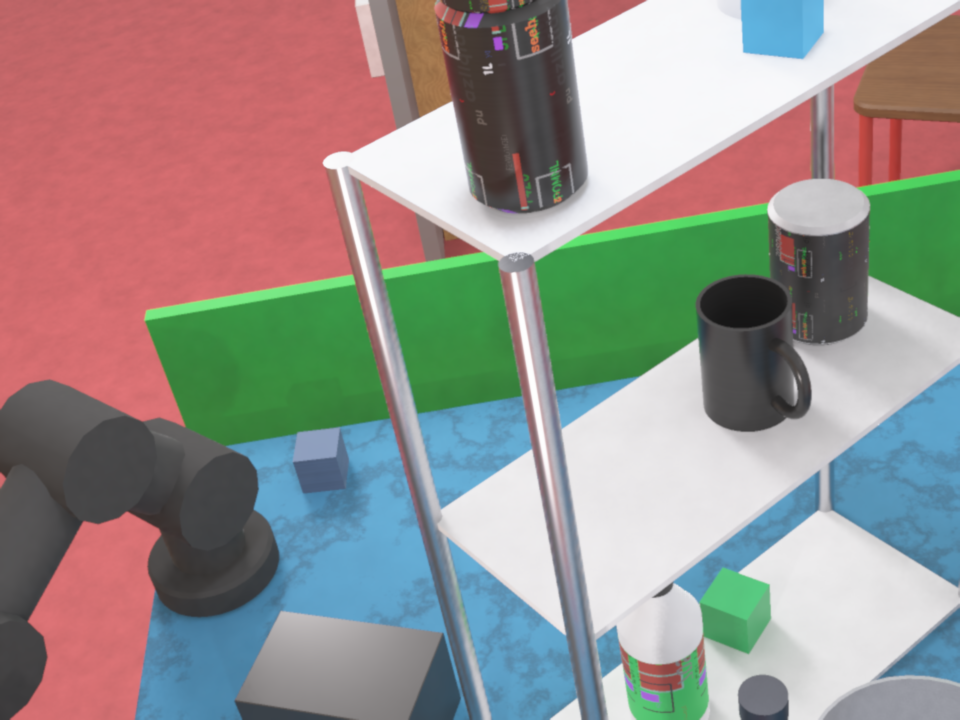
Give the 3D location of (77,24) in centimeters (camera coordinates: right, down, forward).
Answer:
(-145.0, -120.9, 498.8)

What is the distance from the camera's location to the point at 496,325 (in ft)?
5.30

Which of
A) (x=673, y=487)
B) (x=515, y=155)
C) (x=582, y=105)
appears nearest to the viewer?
(x=515, y=155)

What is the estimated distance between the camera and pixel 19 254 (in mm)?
3772

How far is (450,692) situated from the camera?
1.21 metres

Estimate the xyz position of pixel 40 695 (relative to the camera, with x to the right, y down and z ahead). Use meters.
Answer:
(-0.799, 0.610, 2.519)

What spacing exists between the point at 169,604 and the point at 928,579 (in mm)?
724

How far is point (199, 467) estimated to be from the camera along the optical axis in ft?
4.19

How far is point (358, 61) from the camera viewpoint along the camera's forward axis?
172.44 inches

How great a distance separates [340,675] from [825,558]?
465 mm

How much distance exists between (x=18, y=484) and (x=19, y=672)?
6.19 inches

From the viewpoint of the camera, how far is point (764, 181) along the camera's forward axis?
3470mm

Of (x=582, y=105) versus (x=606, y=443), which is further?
(x=606, y=443)

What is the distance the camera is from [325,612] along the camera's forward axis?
134.8cm

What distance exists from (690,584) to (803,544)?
11.5 centimetres

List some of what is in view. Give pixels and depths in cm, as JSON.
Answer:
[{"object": "cube", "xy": [735, 610], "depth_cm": 120.3}, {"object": "block", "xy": [321, 460], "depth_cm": 145.7}]

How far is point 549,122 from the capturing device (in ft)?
2.29

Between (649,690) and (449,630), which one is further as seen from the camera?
(649,690)
